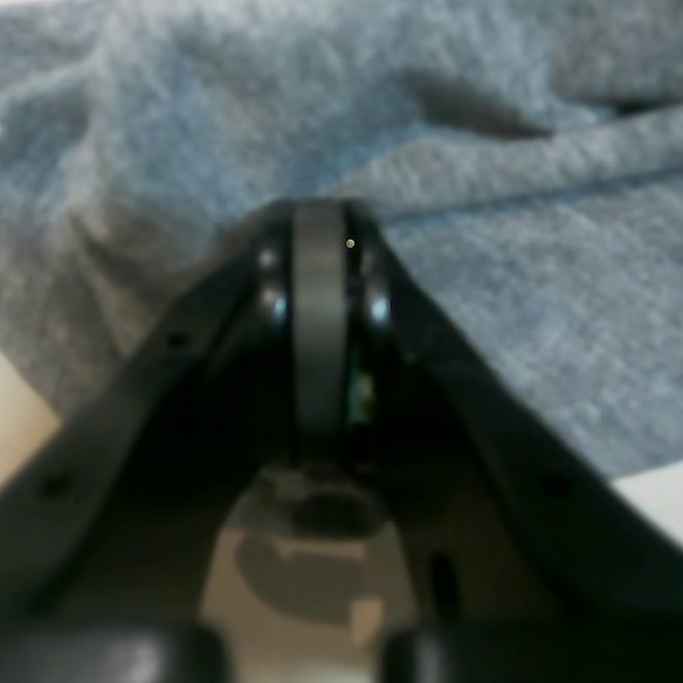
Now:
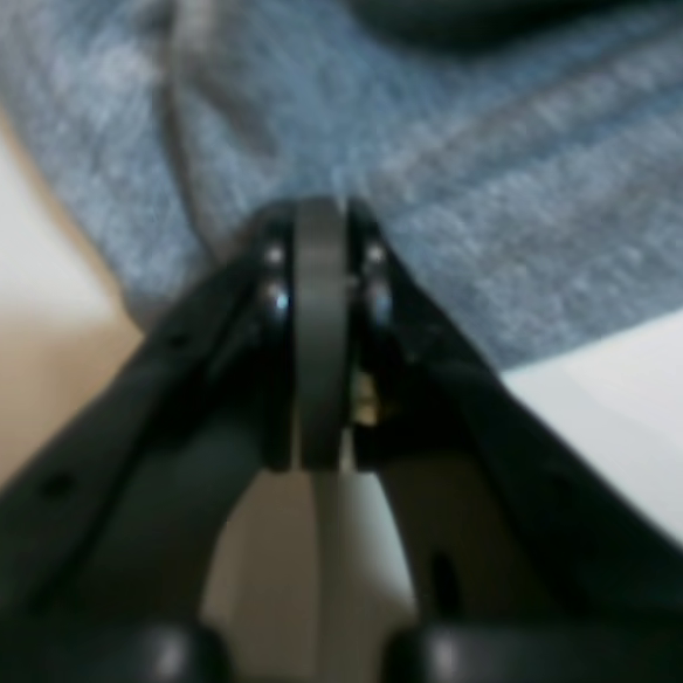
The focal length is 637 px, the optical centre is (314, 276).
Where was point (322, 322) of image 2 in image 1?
moved
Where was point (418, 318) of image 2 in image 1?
on the gripper
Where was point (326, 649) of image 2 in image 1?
out of view
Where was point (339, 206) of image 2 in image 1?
on the gripper
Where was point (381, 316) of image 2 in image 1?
on the gripper
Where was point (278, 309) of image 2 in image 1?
on the gripper
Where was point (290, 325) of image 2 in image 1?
on the gripper
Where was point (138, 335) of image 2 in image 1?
out of view
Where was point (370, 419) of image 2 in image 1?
on the gripper
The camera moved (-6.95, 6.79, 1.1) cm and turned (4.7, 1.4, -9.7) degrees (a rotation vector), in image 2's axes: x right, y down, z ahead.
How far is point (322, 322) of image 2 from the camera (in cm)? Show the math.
Match in image 1: it moved, so can't triangulate
Estimated depth: about 9.5 cm
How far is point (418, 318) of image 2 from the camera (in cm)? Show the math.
Match in image 1: it moves with the camera, so can't triangulate
Estimated depth: about 8.9 cm
